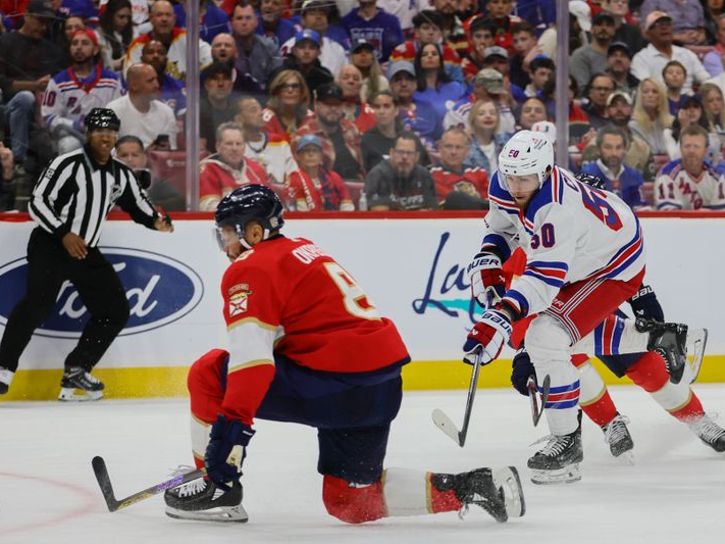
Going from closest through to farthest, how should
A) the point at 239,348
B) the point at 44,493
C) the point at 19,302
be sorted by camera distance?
the point at 239,348 < the point at 44,493 < the point at 19,302

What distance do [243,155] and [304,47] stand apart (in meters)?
0.70

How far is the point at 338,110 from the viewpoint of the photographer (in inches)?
534

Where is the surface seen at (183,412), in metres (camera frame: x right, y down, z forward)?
(-0.82, 0.64, 11.69)

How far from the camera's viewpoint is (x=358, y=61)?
45.1ft

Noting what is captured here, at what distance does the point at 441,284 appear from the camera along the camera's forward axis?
44.2 feet

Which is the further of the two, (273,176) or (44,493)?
(273,176)

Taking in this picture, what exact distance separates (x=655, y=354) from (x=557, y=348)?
945 mm

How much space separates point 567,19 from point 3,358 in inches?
149

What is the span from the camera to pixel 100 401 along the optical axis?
12567mm

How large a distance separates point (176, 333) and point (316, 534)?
245 inches

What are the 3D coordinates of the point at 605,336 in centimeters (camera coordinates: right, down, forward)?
(86, 23, 910)

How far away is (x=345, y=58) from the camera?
1369 centimetres

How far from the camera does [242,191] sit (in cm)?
668

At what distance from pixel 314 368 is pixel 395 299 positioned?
6797mm

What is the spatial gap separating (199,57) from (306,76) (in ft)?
2.09

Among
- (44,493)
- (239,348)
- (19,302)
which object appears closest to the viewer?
(239,348)

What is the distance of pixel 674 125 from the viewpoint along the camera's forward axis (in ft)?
48.1

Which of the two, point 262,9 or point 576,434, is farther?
point 262,9

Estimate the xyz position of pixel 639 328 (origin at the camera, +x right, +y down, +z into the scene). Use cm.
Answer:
(99, 20, 918)

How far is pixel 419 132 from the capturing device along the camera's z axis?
13743 mm

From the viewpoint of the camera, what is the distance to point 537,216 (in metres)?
8.26

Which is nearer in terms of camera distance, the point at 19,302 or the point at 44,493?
the point at 44,493
